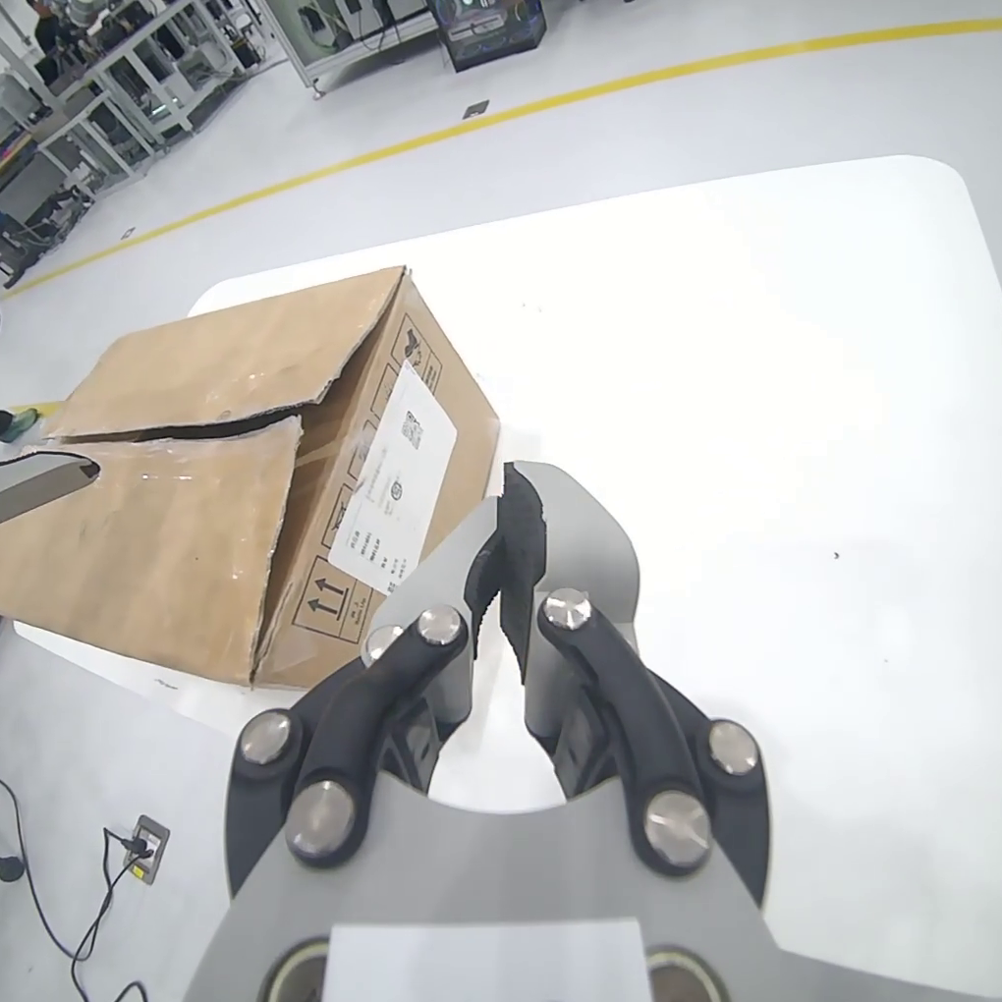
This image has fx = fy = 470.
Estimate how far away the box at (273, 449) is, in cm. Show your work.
Physical span ≈ 25.4 cm
Edge pixels: (113, 650), (410, 279)
Span in the image = √((410 - 113)² + (650 - 279)²) = 475 px
Depth = focal length · physical span / span in the image = 470 · 25.4 / 475 = 25.1 cm
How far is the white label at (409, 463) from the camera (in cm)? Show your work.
Physical span ≈ 12.6 cm
Edge pixels: (363, 581), (435, 399)
Span in the image = √((435 - 363)² + (581 - 399)²) = 196 px
Depth = focal length · physical span / span in the image = 470 · 12.6 / 196 = 30.2 cm
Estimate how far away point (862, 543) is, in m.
0.272
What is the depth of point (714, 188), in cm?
45.5
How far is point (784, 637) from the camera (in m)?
0.265
